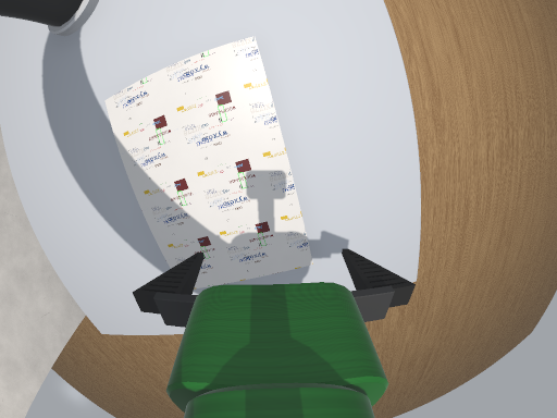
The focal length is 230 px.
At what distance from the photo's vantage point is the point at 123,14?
0.496 feet

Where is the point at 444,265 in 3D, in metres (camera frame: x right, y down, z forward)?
(0.997, 0.337, 1.116)

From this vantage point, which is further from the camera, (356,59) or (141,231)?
(141,231)

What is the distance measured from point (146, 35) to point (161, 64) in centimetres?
4.4

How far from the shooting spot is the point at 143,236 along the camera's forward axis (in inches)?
9.92

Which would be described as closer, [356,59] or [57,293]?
[356,59]

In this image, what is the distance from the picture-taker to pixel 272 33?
0.178 metres

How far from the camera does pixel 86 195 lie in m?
0.228

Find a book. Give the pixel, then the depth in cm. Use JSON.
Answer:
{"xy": [212, 166], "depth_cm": 21.6}

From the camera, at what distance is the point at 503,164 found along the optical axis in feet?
2.925

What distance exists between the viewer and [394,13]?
2.081 ft

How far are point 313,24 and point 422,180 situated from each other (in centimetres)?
97.0

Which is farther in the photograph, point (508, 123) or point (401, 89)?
point (508, 123)

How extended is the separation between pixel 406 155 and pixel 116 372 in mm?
2832

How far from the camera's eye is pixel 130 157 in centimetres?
20.7

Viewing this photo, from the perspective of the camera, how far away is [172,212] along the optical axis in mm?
232

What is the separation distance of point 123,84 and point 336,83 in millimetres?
224

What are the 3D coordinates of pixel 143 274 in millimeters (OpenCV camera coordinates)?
(-187, 91, 274)
